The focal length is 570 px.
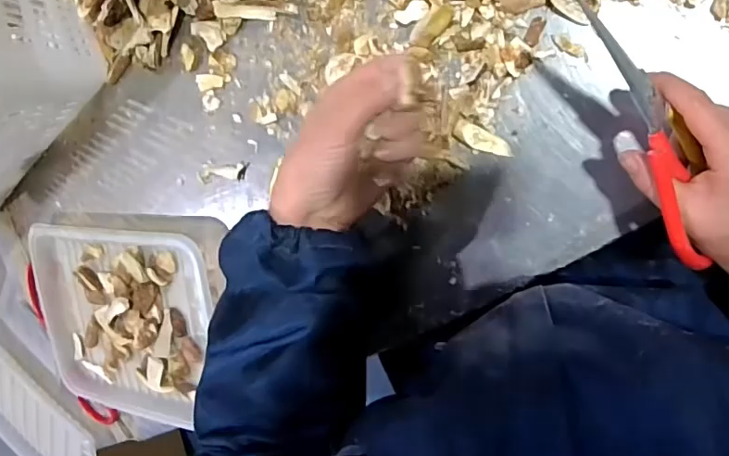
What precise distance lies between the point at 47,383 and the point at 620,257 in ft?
2.298

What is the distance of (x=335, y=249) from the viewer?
1.132ft

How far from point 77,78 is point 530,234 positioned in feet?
1.364

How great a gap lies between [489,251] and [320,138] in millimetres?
161

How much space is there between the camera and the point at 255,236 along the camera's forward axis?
34.3 cm

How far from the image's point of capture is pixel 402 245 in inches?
17.29

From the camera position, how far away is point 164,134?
0.493 meters

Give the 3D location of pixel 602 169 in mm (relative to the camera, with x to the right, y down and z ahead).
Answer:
(165, -39, 371)

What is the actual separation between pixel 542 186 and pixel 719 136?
0.144m

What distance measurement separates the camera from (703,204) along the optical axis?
27.9 centimetres

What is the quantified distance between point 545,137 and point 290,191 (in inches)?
7.04

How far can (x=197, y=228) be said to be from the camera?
0.509 meters

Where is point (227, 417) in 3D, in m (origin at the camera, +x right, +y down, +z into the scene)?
(-0.100, 0.136, 0.385)

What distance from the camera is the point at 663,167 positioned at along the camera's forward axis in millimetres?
278

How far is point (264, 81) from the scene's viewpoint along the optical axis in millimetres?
443

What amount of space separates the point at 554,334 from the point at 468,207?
5.96 inches

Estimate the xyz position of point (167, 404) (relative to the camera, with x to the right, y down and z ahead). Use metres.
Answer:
(-0.220, 0.197, 0.585)

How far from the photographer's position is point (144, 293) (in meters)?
0.522
